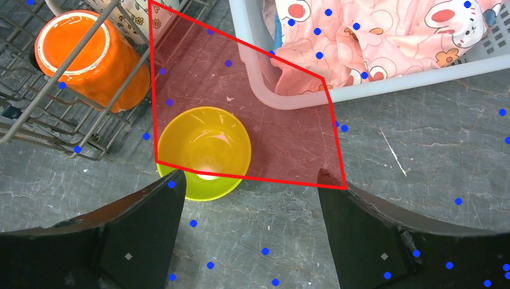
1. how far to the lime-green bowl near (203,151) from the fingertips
20.9 cm.
